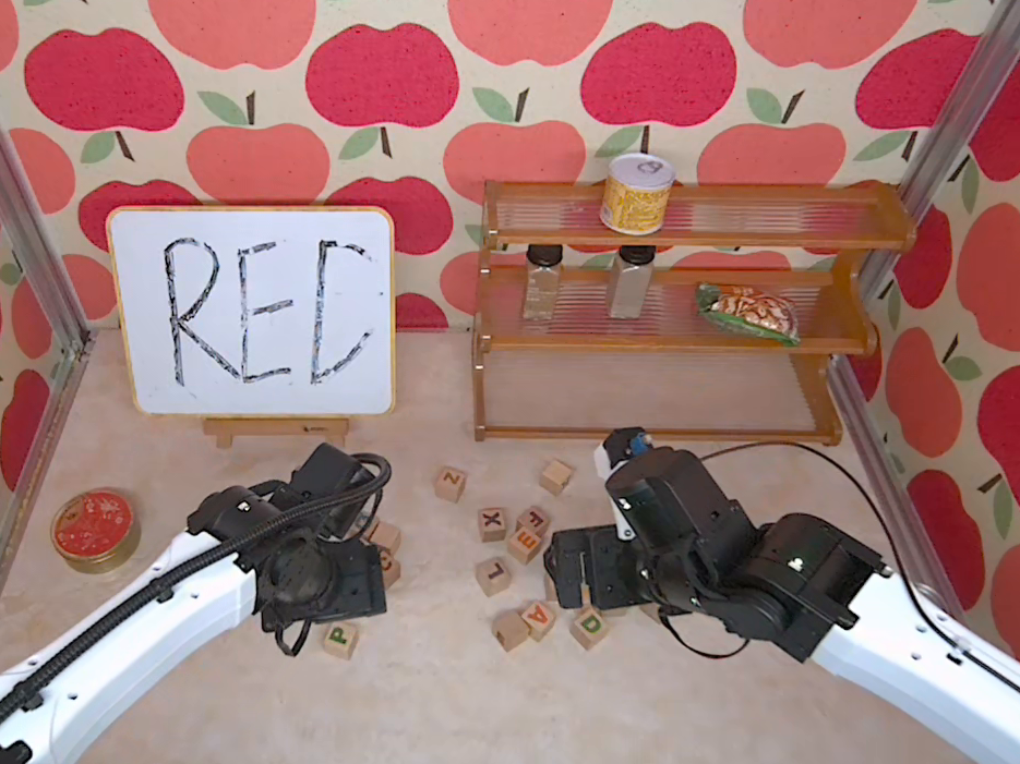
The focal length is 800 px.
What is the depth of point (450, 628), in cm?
92.8
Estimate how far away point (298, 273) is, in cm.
98.1
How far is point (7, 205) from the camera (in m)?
1.053
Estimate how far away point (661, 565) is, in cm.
60.5
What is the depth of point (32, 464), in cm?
113.7
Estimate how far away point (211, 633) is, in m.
0.534
